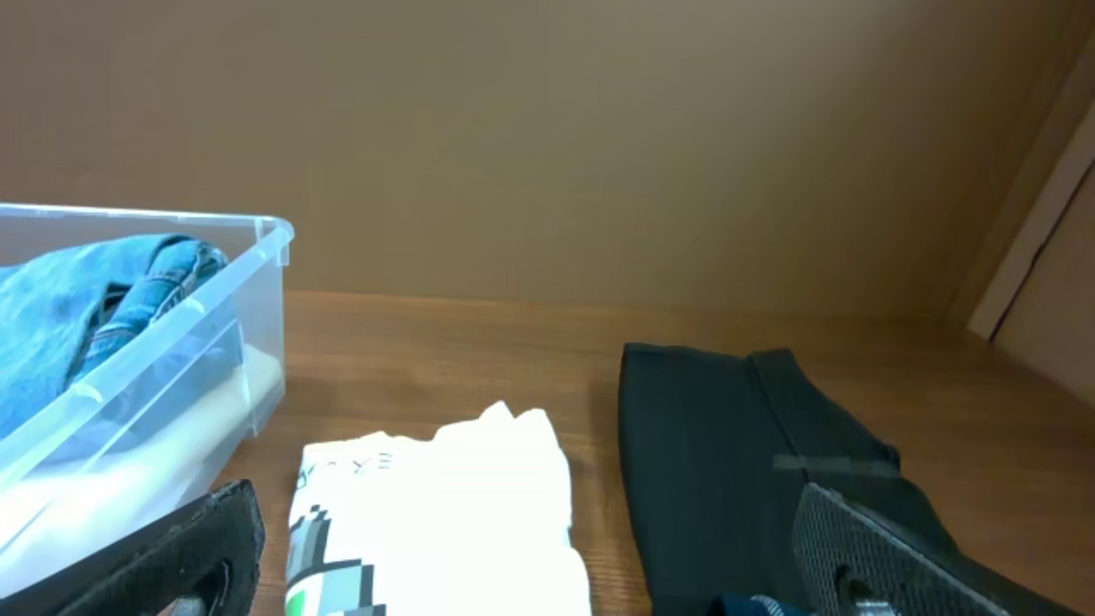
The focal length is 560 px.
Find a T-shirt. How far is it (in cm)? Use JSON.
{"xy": [454, 505], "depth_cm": 30.6}
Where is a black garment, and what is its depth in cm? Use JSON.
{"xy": [736, 445], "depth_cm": 35.4}
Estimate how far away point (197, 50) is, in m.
0.515
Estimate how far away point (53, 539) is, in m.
0.212
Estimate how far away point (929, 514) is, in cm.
31.7
